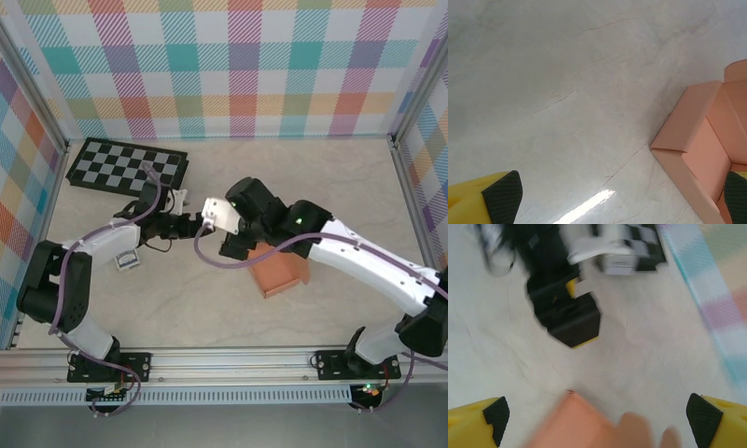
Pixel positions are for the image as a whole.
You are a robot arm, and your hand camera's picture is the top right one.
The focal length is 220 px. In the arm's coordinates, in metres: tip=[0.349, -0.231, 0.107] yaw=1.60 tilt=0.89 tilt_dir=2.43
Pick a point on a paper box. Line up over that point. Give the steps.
Paper box: at (721, 133)
Where the gripper would land: (544, 164)
Error right in the image ≈ 0.235 m
Error up in the image ≈ 0.021 m
Image right, in the arm's axes = (cos(yaw), sin(yaw)) = (cos(1.60), sin(1.60)) = (-0.029, 1.000)
Image up, in the arm's axes = (-sin(yaw), cos(yaw)) = (-1.000, -0.029)
Move = error right × image right + error up × image up = 0.235 × (-0.029, 1.000) + 0.021 × (-1.000, -0.029) = (-0.028, 0.234) m
Goal = tip + move = (0.349, -0.231) + (-0.028, 0.234) = (0.321, 0.003) m
Distance to move = √((-0.028)² + 0.234²) = 0.236 m
Already lined up (within 0.02 m)? 0.236 ≥ 0.02, so no
